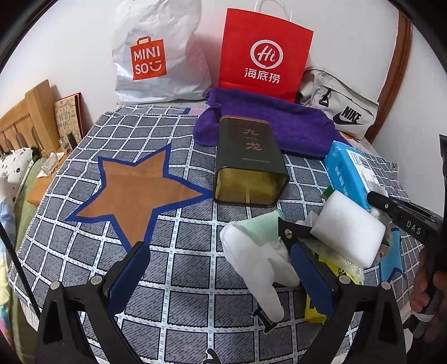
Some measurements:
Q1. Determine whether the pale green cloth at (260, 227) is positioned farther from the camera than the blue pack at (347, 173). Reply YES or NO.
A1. NO

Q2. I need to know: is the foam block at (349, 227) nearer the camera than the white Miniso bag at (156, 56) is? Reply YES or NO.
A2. YES

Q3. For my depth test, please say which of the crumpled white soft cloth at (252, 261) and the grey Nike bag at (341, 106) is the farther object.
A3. The grey Nike bag

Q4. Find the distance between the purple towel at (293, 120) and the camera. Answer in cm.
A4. 39.7 centimeters

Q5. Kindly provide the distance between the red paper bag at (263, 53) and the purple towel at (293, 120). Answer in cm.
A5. 19.9 centimeters

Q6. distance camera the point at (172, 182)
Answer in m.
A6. 0.219 meters

